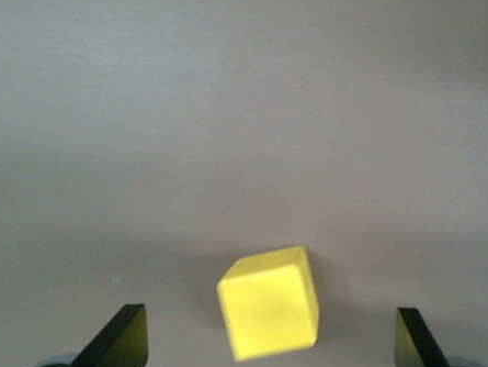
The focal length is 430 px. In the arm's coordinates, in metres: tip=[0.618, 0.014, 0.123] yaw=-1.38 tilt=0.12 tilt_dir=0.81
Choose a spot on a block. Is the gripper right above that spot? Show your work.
Block: pixel (268, 298)
Spot straight below the gripper: (294, 260)
Error right in the picture: about -0.015 m
Error up in the picture: about -0.020 m
Picture right, in the arm's axes = (cos(yaw), sin(yaw)) = (cos(-1.38), sin(-1.38)) = (0.190, -0.982)
Picture up, in the arm's axes = (-sin(yaw), cos(yaw)) = (0.982, 0.190)
Move = error right * picture right + error up * picture up = -0.015 * (0.190, -0.982) + (-0.020) * (0.982, 0.190) = (-0.022, 0.011) m
Goal = tip + move = (0.618, 0.014) + (-0.022, 0.011) = (0.596, 0.025) m
Distance to move = sqrt((-0.022)^2 + 0.011^2) = 0.025 m
Lined up (within 0.02 m)? 0.025 >= 0.02, so no
